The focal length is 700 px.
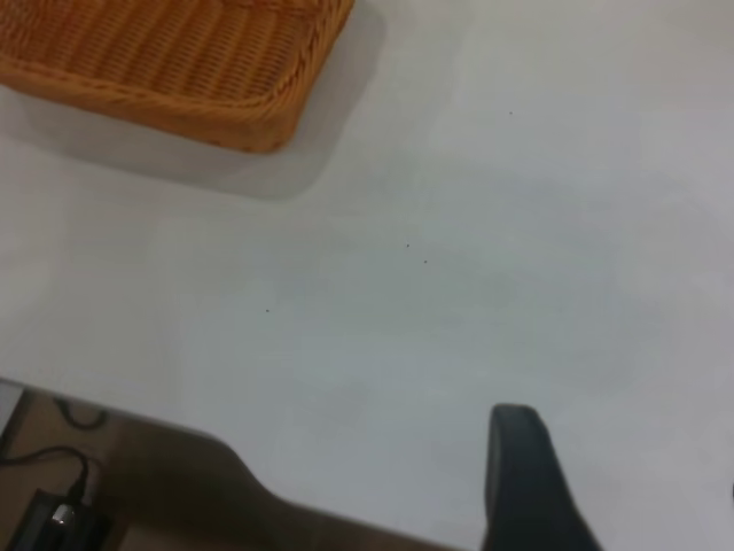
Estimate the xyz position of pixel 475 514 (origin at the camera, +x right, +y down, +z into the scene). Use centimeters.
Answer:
(6.5, 13.2, 39.7)

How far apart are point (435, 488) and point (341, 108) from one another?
0.918ft

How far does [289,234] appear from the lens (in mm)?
476

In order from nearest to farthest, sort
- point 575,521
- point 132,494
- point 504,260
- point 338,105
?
point 575,521
point 504,260
point 338,105
point 132,494

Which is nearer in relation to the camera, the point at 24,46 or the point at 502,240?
the point at 502,240

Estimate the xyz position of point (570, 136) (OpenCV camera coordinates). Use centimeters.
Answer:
(15.0, -10.4, 50.4)

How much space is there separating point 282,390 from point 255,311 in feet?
0.186

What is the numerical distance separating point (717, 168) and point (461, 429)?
0.859 feet

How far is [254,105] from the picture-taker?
417 millimetres

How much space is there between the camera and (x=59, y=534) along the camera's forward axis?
1053mm

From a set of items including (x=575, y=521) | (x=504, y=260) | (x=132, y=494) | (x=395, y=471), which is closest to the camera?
(x=575, y=521)

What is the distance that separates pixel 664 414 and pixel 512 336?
0.098m

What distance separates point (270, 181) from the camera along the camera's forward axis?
1.622 ft

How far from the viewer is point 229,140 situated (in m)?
0.483

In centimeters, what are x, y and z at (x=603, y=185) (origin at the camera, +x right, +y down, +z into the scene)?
(16.8, -6.6, 48.6)

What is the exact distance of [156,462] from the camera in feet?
3.763

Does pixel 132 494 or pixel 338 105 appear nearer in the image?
pixel 338 105

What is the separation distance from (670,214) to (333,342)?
0.800 ft

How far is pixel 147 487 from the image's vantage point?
3.712 feet

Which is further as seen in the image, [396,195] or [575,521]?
[396,195]

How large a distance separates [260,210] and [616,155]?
0.830 ft

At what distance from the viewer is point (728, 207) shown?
476 mm

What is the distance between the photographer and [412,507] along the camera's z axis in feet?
1.310
